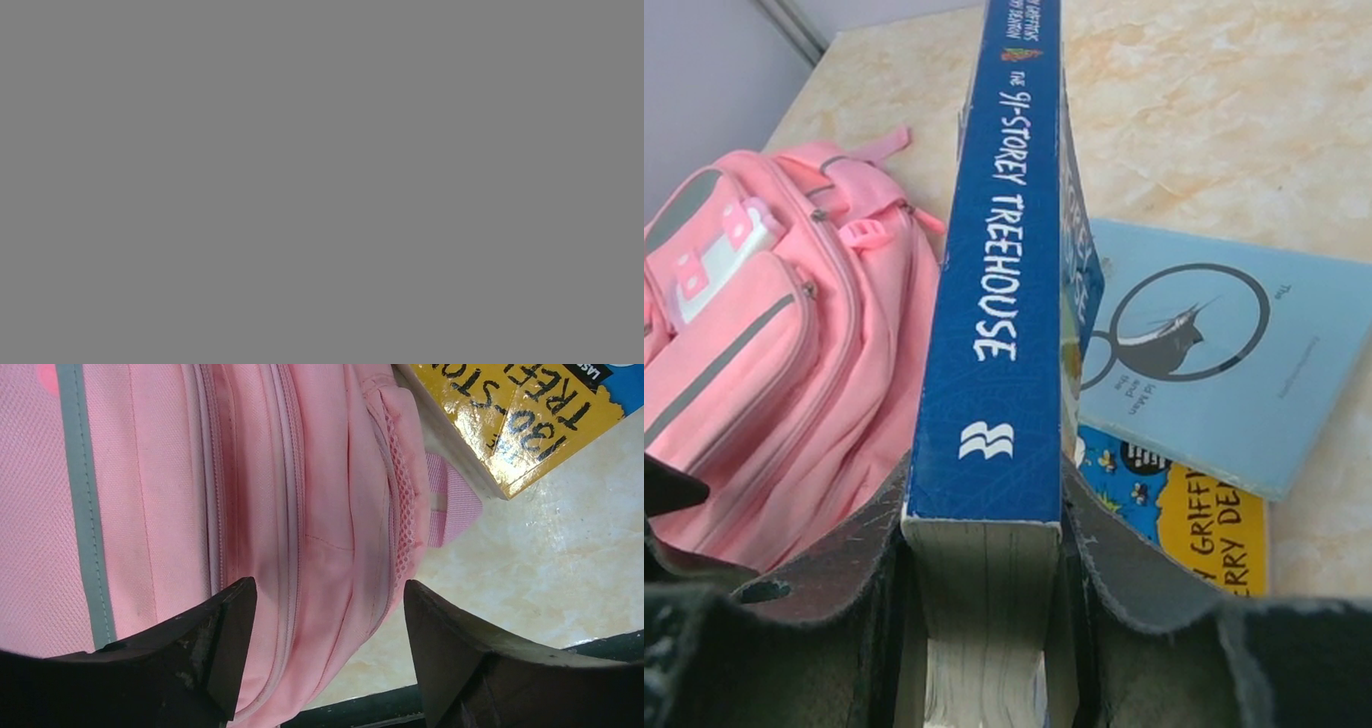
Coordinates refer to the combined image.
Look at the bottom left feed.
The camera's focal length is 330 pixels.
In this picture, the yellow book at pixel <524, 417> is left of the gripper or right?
right
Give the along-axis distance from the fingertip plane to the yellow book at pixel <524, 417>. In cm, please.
~8.7 centimeters
